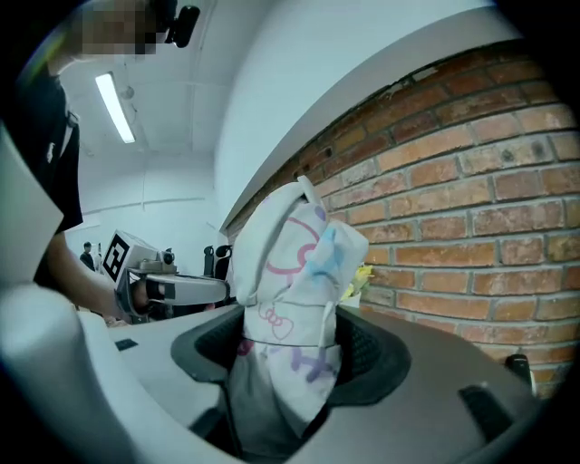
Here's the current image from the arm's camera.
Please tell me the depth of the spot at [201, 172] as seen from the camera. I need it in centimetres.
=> 226.1cm
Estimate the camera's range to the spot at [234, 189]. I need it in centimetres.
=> 98.4cm
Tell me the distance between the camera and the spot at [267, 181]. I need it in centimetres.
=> 80.2cm
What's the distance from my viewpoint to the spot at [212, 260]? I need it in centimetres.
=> 202.2cm
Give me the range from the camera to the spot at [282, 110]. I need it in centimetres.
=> 36.3cm
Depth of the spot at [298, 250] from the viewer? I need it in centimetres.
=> 8.1cm
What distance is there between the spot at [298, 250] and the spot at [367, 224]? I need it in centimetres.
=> 33.5cm
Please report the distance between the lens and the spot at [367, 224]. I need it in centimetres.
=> 34.3cm
